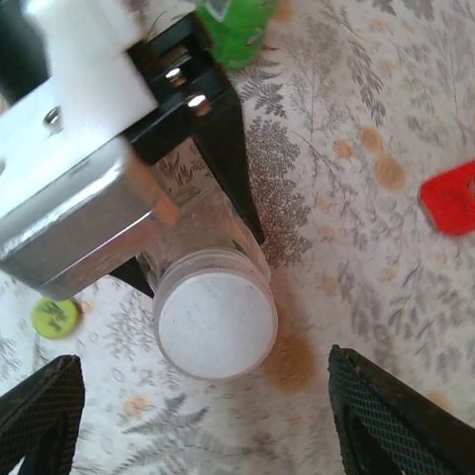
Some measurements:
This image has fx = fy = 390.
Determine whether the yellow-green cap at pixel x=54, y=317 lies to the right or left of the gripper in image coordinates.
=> Left.
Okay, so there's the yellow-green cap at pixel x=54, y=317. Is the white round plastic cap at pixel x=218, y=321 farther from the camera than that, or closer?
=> Closer.
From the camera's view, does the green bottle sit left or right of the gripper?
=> Right.
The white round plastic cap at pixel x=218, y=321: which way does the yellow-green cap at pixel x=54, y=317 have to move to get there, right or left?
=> Right.
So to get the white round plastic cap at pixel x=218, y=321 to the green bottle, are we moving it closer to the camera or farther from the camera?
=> Farther.
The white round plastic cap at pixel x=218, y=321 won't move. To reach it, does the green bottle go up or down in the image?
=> Down.
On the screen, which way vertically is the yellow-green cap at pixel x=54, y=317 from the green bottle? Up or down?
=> Down.
